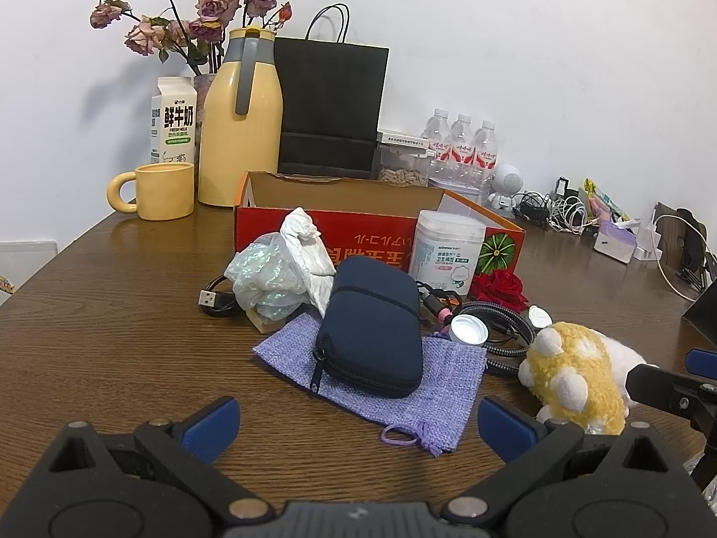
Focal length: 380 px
If this picture were rotated 180 degrees, would the purple cloth pouch at 442,398 end up to the left or right of the yellow mug at 161,197?
Left
If I want a cropped picture showing the yellow mug at 161,197 without the purple cloth pouch at 442,398, should I cut from the right or left side?
Right
If both were the same real size, which would look smaller in the photo: the yellow mug at 161,197 or the purple cloth pouch at 442,398?
The yellow mug
To tow the black hose at 506,318 toward the nearer side edge of the picture, do you pull it left?
No
